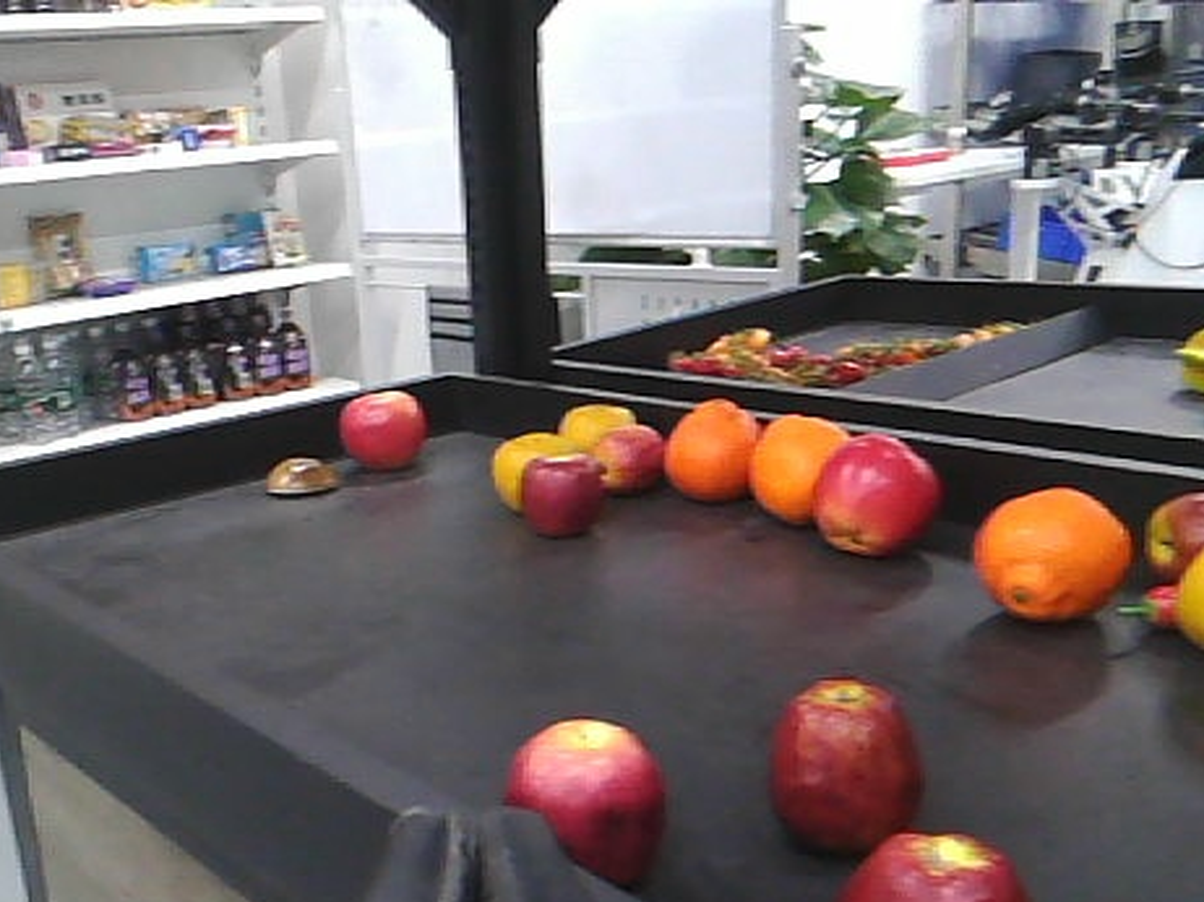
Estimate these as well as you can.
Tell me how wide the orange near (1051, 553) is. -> The width across the orange near (1051, 553) works out to 0.093 metres.
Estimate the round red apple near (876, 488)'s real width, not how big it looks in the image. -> In reality, the round red apple near (876, 488) is 0.093 metres wide.
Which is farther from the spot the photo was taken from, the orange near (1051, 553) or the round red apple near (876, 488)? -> Out of the orange near (1051, 553) and the round red apple near (876, 488), the one further from the camera is the round red apple.
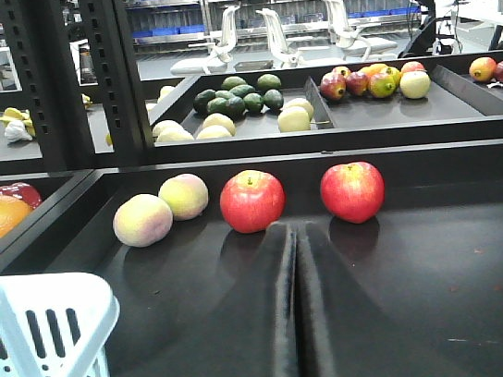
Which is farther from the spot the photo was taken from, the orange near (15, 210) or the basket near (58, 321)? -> Out of the orange near (15, 210) and the basket near (58, 321), the one further from the camera is the orange.
